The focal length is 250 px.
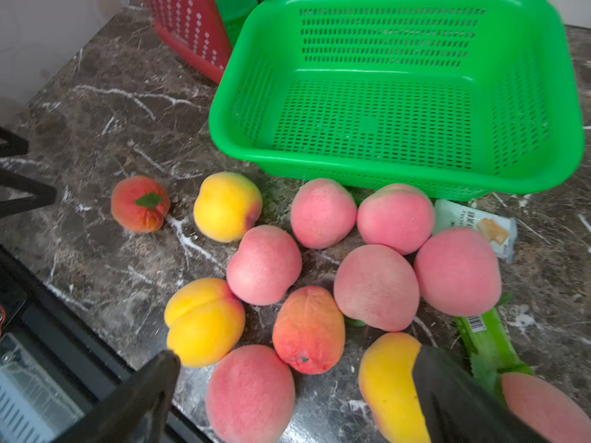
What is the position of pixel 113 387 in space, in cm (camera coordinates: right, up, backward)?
(-21.9, -18.6, -30.1)

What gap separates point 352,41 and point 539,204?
0.325 metres

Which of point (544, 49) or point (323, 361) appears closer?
point (323, 361)

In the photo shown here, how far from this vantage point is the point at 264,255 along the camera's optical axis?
0.825 feet

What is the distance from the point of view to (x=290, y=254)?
26.4 centimetres

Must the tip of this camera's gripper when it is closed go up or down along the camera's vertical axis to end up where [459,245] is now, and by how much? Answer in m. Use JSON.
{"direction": "up", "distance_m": 0.029}

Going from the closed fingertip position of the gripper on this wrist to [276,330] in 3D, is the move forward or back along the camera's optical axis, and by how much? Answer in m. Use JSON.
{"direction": "forward", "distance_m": 0.146}

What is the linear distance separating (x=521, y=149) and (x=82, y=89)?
739mm

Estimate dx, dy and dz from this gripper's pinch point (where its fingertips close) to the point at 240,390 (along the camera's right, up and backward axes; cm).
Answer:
(-4.9, -8.5, -11.8)

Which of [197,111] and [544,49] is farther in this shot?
[197,111]

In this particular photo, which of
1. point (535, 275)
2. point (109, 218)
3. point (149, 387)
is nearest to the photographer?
point (149, 387)

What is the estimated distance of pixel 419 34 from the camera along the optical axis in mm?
347

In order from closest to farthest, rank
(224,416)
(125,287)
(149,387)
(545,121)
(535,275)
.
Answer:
(149,387), (224,416), (545,121), (535,275), (125,287)

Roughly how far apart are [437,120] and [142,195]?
415mm

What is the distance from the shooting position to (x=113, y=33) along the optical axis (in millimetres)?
555

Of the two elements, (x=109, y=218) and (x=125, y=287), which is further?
(x=109, y=218)

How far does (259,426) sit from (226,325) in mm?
84

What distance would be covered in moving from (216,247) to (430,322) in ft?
0.911

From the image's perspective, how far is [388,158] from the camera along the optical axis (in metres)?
0.343

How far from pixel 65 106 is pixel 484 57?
2.409 feet

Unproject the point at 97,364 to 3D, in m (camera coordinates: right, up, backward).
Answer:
(-0.249, -0.168, -0.316)

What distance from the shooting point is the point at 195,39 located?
387 millimetres

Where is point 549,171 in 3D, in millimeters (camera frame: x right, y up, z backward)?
(225, 42, -215)

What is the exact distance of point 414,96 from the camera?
1.220 ft

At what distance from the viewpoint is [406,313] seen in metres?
0.221

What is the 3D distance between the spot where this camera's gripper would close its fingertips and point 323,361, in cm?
14.6

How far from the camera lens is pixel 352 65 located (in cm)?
39.9
